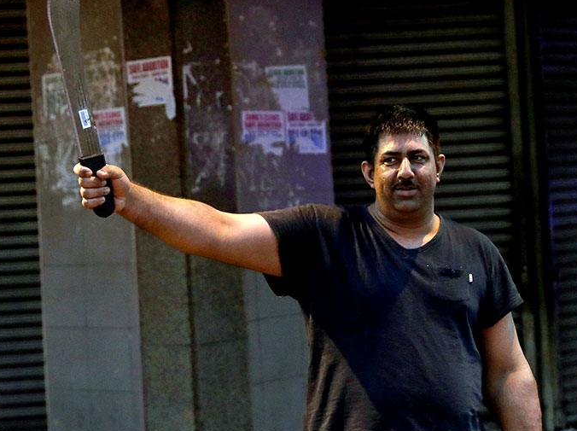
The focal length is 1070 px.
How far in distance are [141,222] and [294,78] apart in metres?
3.50

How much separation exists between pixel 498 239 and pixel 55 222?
10.5 ft

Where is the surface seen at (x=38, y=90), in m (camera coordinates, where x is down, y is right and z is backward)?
(-0.74, -1.48, -6.38)

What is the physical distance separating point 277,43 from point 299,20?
9.0 inches

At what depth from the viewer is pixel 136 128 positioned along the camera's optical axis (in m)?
6.01

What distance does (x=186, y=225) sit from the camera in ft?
9.97

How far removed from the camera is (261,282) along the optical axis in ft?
20.1

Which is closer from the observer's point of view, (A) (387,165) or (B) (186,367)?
(A) (387,165)

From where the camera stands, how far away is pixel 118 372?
614cm

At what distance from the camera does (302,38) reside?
636cm

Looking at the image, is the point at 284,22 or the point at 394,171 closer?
the point at 394,171

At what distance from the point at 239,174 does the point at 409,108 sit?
270 centimetres

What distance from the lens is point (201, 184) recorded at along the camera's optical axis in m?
5.93

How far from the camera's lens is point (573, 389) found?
8015 mm

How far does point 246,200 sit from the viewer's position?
238 inches

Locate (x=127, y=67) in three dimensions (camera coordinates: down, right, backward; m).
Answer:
(-0.83, -0.90, -6.03)

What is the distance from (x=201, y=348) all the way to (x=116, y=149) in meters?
1.23

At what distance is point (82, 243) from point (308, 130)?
58.7 inches

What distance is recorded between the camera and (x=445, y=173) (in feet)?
24.9

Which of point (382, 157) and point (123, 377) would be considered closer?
point (382, 157)

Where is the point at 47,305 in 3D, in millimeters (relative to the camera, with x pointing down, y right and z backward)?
(535, -1439, -6366)
